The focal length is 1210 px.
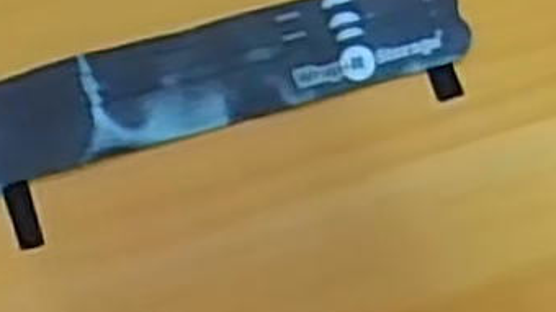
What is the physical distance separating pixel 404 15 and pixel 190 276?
0.128 meters

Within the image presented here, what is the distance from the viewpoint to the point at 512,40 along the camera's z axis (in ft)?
1.502

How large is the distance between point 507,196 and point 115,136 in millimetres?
146

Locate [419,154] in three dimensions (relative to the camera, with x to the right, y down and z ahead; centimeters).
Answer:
(5.2, -0.1, 44.0)

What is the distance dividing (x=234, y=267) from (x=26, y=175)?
0.274 ft

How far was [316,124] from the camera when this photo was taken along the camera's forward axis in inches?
17.67

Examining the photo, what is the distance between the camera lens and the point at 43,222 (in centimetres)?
44.4

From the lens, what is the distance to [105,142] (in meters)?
0.454

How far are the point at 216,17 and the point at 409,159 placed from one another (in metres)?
0.093

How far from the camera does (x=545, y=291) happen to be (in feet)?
1.382

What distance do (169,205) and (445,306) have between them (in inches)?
4.18

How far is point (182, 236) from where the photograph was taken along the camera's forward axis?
0.438 m

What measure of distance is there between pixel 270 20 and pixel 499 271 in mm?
129

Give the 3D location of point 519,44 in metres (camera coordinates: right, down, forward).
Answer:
(0.092, -0.042, 0.457)

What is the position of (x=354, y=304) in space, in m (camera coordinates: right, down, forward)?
(0.027, 0.052, 0.424)

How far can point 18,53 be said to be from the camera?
46.7 centimetres

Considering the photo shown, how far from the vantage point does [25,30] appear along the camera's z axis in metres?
0.472

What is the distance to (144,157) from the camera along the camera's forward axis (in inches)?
17.73
